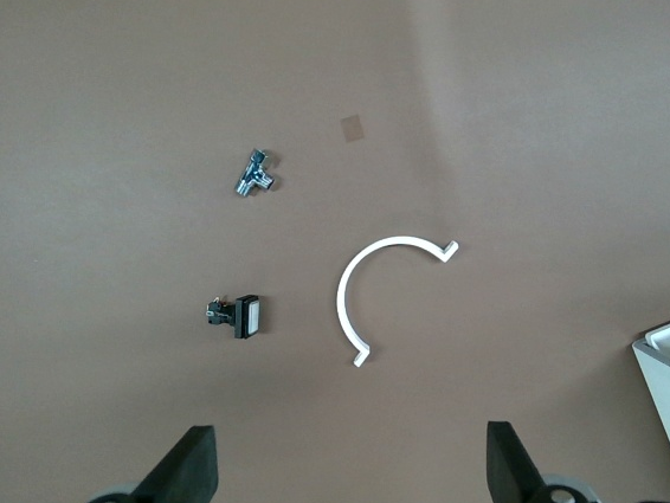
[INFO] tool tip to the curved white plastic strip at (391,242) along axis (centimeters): 41.9
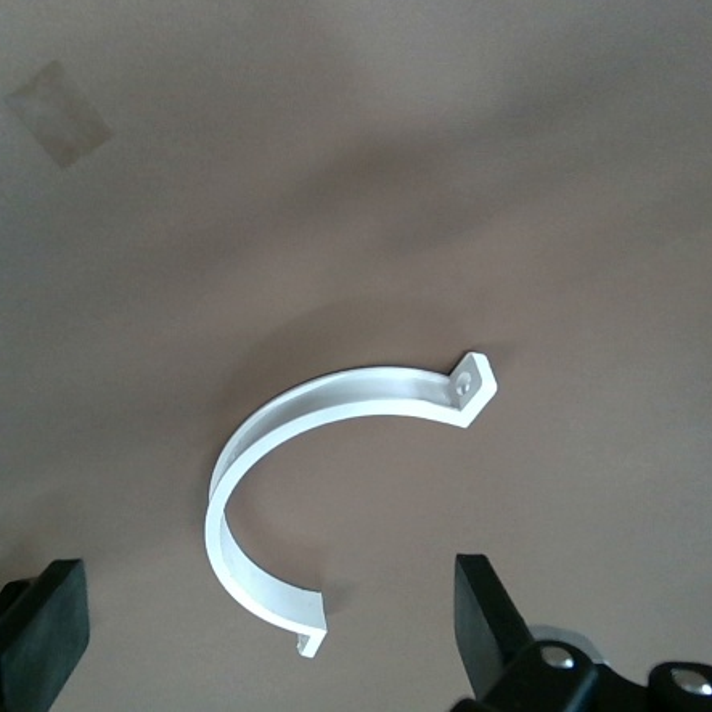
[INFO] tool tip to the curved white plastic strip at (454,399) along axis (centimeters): 11.1
